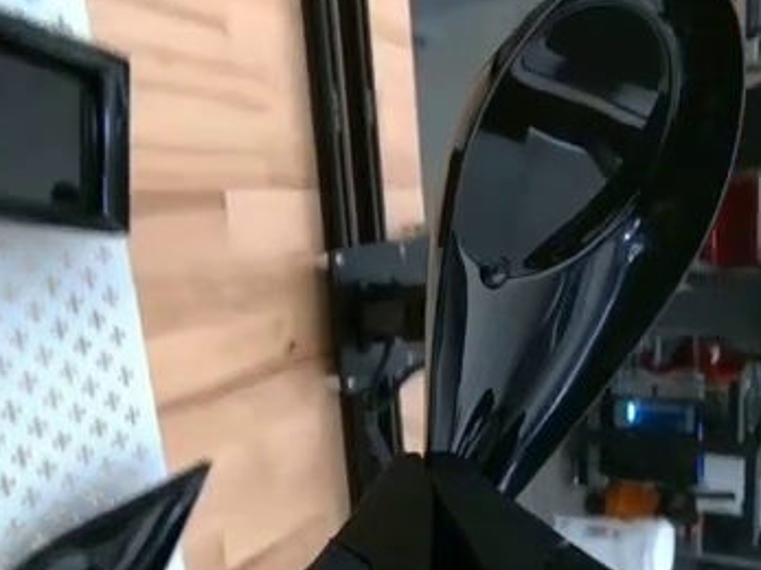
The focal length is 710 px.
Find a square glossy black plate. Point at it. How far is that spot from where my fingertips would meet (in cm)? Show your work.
Where the fingertips would meet: pixel (431, 492), depth: about 11.0 cm
Square glossy black plate: pixel (31, 86), depth: about 22.6 cm
Forward = object depth - fingertip depth = 22.6 - 11.0 = 11.6 cm
Right of the fingertips: about -11.7 cm
Down from the fingertips: about -10.9 cm
Total distance = sqrt(forward^2 + right^2 + down^2) = sqrt(11.6^2 + (-11.7)^2 + (-10.9)^2) = 19.8 cm
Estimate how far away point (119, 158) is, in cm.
25.2
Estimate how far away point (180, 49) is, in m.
0.472
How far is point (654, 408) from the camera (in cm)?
381.8
